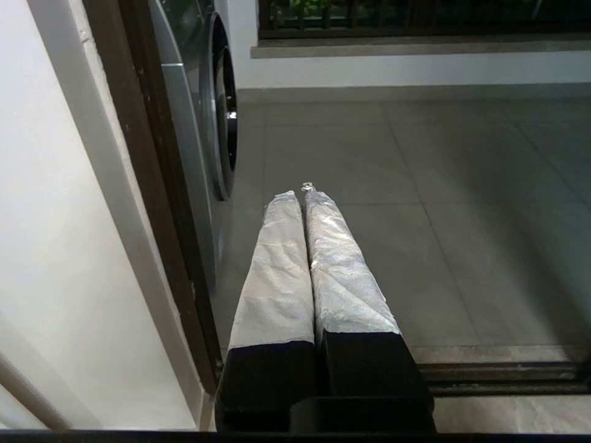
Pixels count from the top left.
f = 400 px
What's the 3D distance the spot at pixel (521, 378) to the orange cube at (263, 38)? Not found.
